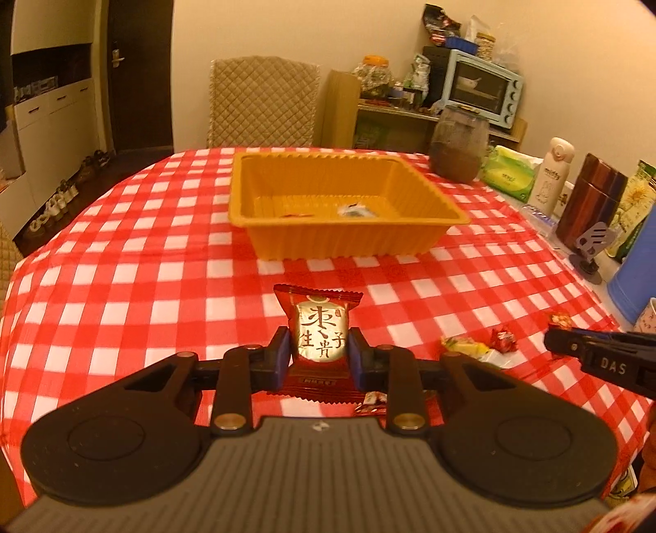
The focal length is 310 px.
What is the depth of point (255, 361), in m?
0.100
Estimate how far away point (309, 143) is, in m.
1.217
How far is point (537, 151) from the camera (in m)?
1.126
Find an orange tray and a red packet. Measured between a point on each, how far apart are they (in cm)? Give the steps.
Orange tray: pixel (288, 199), depth ≈ 46.2 cm
Red packet: pixel (317, 374), depth ≈ 13.8 cm
Gap in the image plane ≈ 15.5 cm
Depth gap = 46.2 − 13.8 = 32.4 cm
Total distance = √(gap in the image plane² + depth gap²) = √(15.5² + 32.4²) = 35.9 cm
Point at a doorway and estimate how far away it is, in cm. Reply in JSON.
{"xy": [137, 26], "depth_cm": 186.3}
